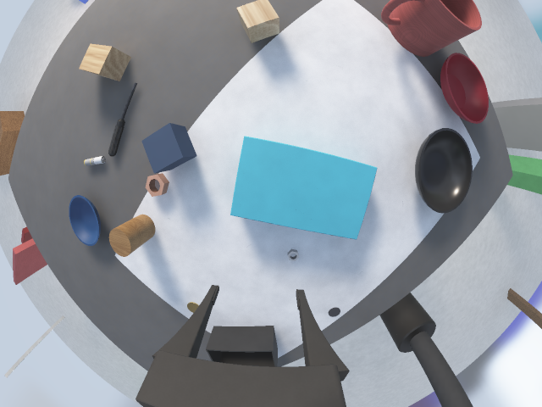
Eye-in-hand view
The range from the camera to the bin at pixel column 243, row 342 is 258 mm.
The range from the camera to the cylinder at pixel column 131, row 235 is 206 mm.
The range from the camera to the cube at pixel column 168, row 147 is 193 mm.
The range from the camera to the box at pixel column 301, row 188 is 202 mm.
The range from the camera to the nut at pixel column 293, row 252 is 251 mm.
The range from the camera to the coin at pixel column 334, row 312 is 280 mm.
